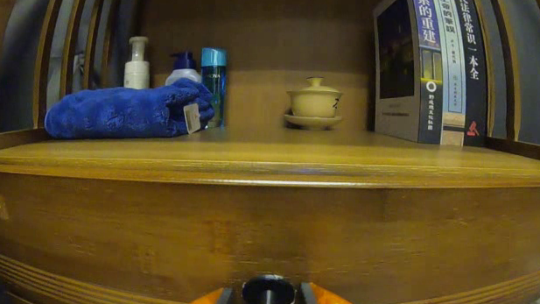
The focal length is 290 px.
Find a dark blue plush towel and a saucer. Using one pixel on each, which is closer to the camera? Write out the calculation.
Dark blue plush towel: at (119, 111), depth ≈ 25.9 cm
Saucer: at (313, 123), depth ≈ 40.1 cm
Comparison: 25.9 < 40.1
Closer to the camera: dark blue plush towel
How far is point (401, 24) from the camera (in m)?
0.298
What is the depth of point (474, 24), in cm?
24.2
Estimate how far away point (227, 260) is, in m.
0.157
